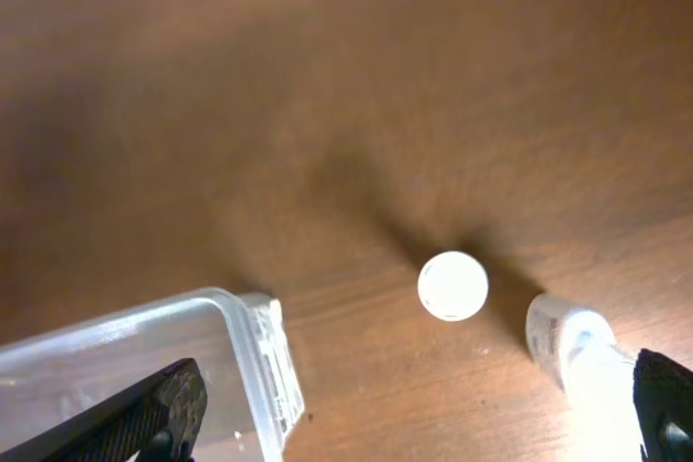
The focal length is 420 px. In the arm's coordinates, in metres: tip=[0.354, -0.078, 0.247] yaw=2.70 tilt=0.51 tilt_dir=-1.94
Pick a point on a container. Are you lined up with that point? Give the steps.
Container: at (67, 367)
Where the gripper would land: (416, 297)
Gap right in the image ≈ -0.306 m
Gap up in the image ≈ -0.064 m
Image right, in the arm's axes = (cos(yaw), sin(yaw)) = (cos(2.70), sin(2.70)) = (-0.904, 0.427)
Image up, in the arm's axes = (-sin(yaw), cos(yaw)) = (-0.427, -0.904)
Move = gap right * image right + gap up * image up = -0.306 * (-0.904, 0.427) + (-0.064) * (-0.427, -0.904) = (0.304, -0.073) m
Goal = tip + move = (0.354, -0.078) + (0.304, -0.073) = (0.658, -0.151) m
Distance to move = sqrt(0.304^2 + (-0.073)^2) = 0.313 m
Lined up (within 0.02 m)? 0.313 >= 0.02, so no
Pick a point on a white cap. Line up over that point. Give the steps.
White cap: at (452, 282)
Where the gripper would land: (416, 297)
Gap right in the image ≈ 0.019 m
Gap up in the image ≈ 0.018 m
Image right, in the arm's axes = (cos(yaw), sin(yaw)) = (cos(2.70), sin(2.70)) = (-0.904, 0.427)
Image up, in the arm's axes = (-sin(yaw), cos(yaw)) = (-0.427, -0.904)
Move = gap right * image right + gap up * image up = 0.019 * (-0.904, 0.427) + 0.018 * (-0.427, -0.904) = (-0.025, -0.008) m
Goal = tip + move = (0.354, -0.078) + (-0.025, -0.008) = (0.329, -0.086) m
Distance to move = sqrt((-0.025)^2 + (-0.008)^2) = 0.026 m
Lined up before moving (within 0.02 m)? 0.026 >= 0.02, so no
